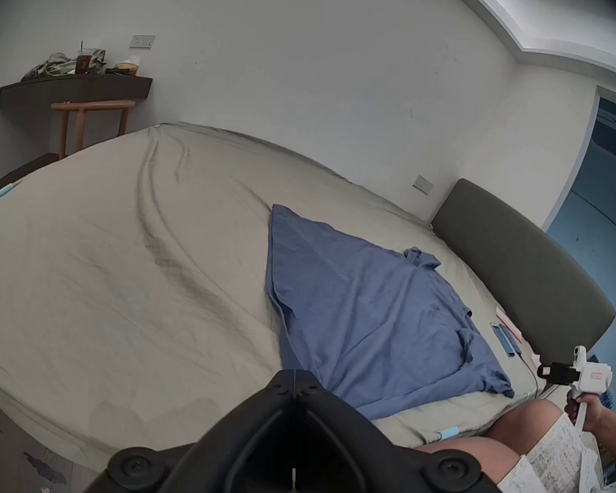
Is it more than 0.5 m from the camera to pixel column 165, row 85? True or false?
True
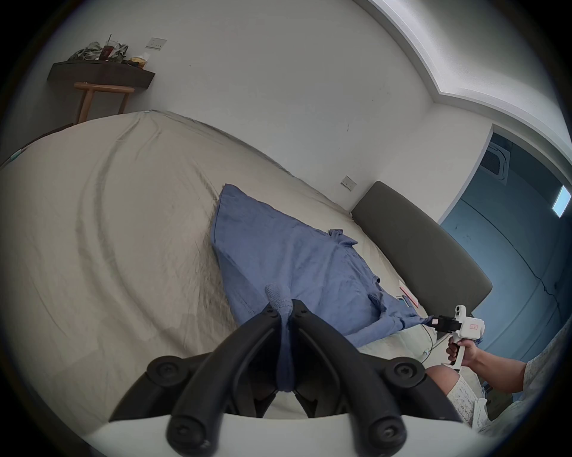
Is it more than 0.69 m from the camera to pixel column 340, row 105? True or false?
True
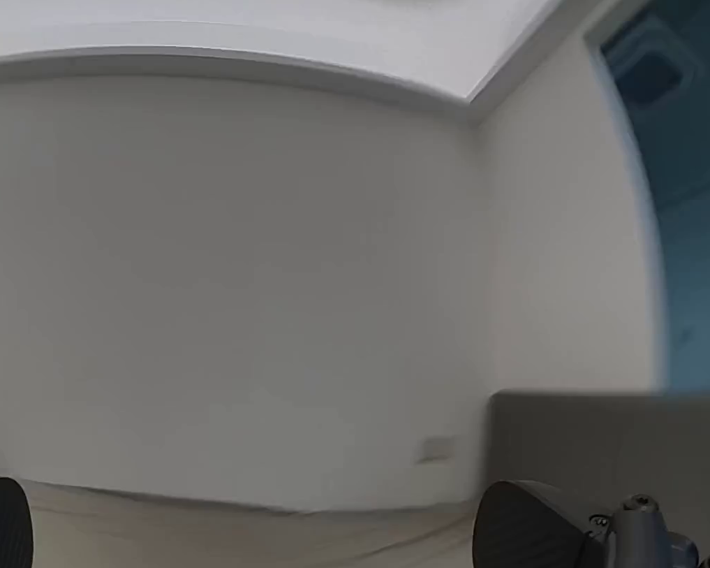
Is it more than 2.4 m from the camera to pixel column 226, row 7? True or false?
False
